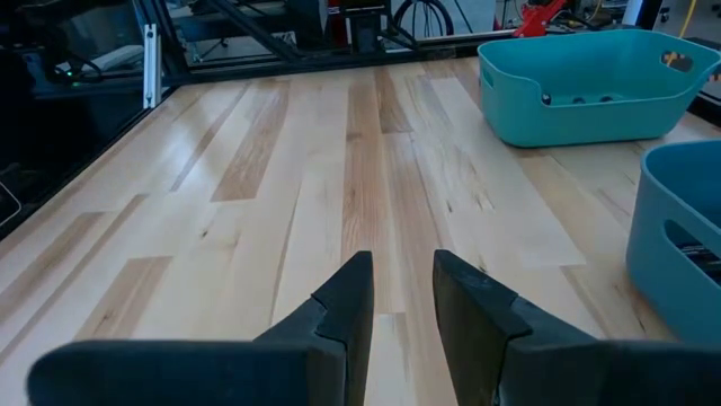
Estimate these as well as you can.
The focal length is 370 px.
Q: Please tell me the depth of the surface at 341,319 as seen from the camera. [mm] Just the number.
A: 66
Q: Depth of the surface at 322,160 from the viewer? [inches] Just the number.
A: 15.9
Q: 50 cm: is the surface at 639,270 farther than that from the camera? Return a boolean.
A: false
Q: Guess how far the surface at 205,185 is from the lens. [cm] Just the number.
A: 38.5
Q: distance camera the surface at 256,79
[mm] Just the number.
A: 679
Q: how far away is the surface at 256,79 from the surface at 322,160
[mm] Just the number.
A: 368
